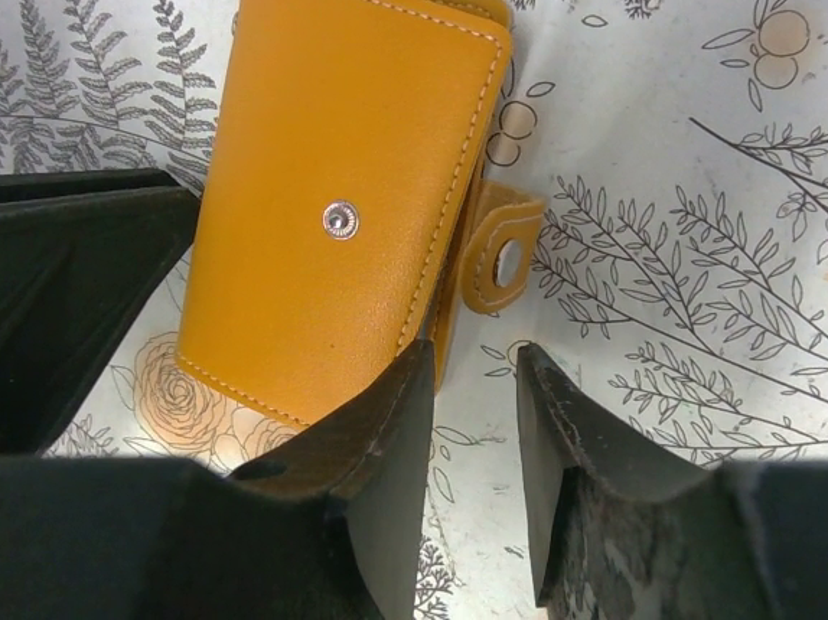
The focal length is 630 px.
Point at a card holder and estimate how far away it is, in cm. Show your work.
Pixel: (351, 205)
Edge pixels: (210, 177), (534, 238)
Size in pixels = sqrt((534 - 210)**2 + (238 - 177)**2) = 330 px
Real size ~ 8.3 cm
Distance = focal length * real size / size in pixels = 630 * 8.3 / 330 = 15.8 cm
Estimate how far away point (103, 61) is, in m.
0.19
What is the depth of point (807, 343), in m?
0.14
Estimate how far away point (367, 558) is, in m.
0.07
